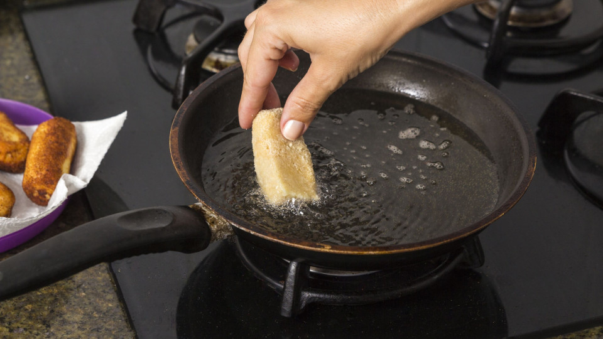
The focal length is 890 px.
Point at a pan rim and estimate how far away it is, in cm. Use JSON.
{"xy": [363, 249], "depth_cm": 51.5}
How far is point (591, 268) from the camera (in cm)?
62.3
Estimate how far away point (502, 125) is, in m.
0.640
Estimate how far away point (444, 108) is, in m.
0.688
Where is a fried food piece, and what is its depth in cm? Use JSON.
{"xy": [281, 161], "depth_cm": 59.8}
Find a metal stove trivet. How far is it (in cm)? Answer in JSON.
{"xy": [350, 284], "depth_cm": 59.2}
